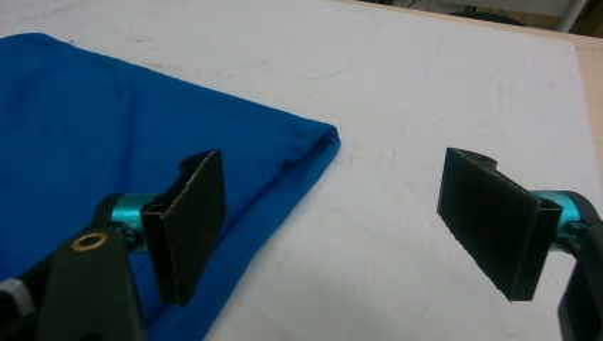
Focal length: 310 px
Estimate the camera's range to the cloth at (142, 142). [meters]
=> The cloth at (142, 142) sits about 0.214 meters away.
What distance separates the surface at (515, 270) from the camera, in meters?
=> That's 0.075 meters.
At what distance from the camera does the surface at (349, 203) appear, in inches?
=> Close to 7.1 inches.
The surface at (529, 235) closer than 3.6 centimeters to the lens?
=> nope
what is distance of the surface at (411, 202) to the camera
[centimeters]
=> It's 18.0 centimeters away.
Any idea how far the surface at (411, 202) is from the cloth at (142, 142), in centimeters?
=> Close to 18.2 centimeters.
